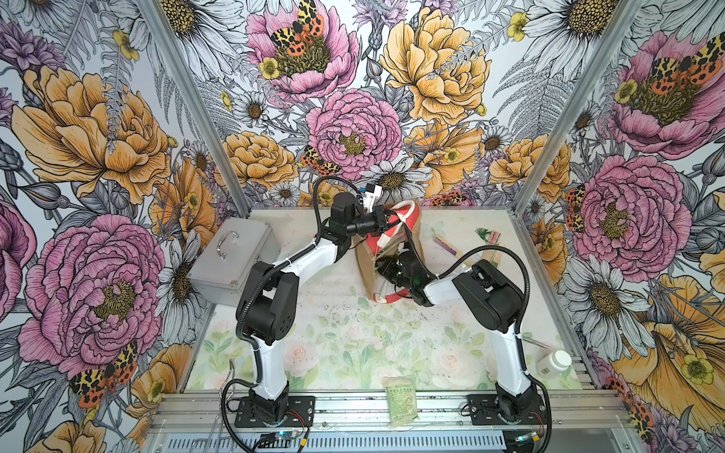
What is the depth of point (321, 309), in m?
0.946
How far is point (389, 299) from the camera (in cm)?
95.1
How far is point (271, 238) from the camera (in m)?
0.997
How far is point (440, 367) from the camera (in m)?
0.829
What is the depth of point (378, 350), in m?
0.859
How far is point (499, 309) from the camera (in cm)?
55.8
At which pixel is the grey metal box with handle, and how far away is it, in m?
(243, 241), 0.925 m
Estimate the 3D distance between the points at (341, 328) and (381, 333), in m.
0.126
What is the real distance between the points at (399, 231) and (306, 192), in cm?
53.8
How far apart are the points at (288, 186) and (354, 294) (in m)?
0.541
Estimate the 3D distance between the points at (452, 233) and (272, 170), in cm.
75.4
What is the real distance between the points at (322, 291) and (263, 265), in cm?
46.1
